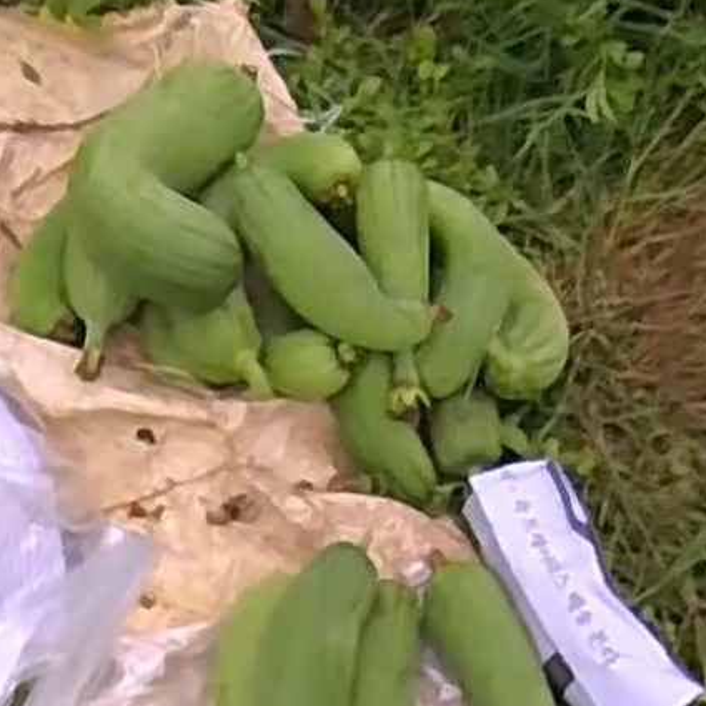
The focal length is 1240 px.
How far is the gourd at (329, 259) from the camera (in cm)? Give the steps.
Edge pixels: (235, 171), (423, 339)
True size ≈ 15.9 cm
Apparent size = √((423 − 235)² + (339 − 171)²) = 252 px
Distance from the camera = focal length × true size ÷ apparent size = 1240 × 15.9 ÷ 252 = 78.2 cm
